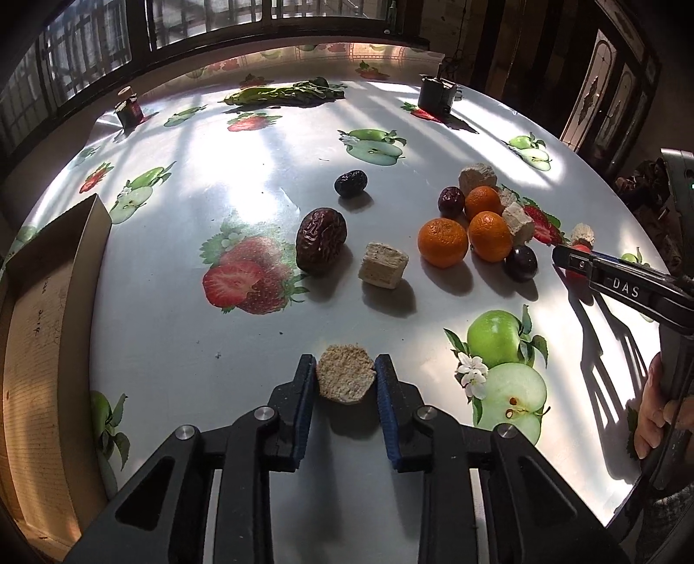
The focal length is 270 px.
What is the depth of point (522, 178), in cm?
24.9
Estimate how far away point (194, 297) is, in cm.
14.4
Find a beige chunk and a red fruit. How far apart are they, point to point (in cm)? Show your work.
Beige chunk: pixel (345, 372), depth ~ 11.0 cm
Red fruit: pixel (227, 284), depth ~ 15.0 cm
Difference across the image ~ 8.1 cm
Depth difference = 15.0 - 11.0 = 4.0 cm
Distance = sqrt(difference across the image**2 + depth difference**2) = sqrt(8.1**2 + 4.0**2) = 9.0 cm
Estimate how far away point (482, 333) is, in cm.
14.1
